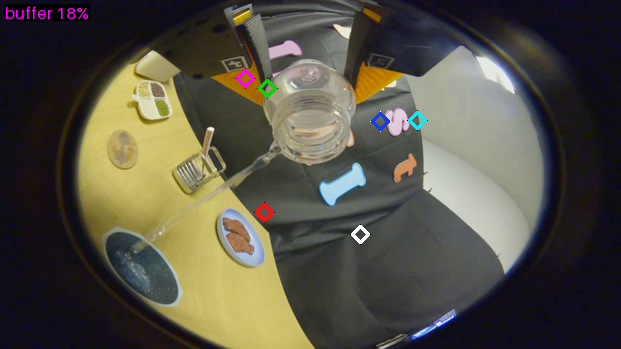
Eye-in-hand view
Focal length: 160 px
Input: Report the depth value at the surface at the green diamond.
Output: 10.0 cm
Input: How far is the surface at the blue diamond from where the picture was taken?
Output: 86.9 cm
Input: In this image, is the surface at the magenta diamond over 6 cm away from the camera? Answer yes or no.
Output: yes
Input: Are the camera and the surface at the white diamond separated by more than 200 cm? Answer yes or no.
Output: no
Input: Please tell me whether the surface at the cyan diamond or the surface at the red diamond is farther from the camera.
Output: the surface at the cyan diamond
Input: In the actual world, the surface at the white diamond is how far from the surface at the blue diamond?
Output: 85.1 cm
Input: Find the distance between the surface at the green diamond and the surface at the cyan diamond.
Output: 135.2 cm
